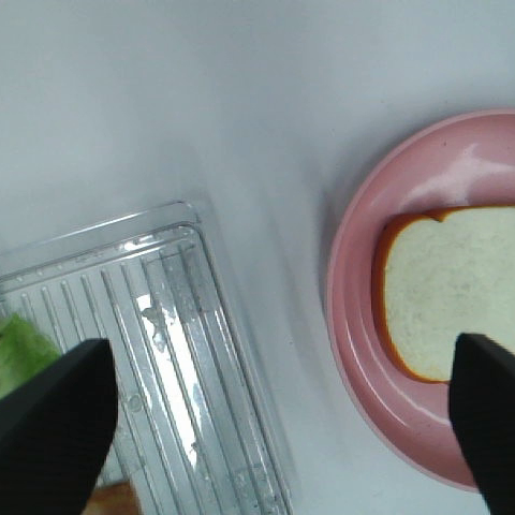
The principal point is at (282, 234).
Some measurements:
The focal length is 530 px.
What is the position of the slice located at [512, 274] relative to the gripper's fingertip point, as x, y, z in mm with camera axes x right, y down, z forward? (129, -9, 178)
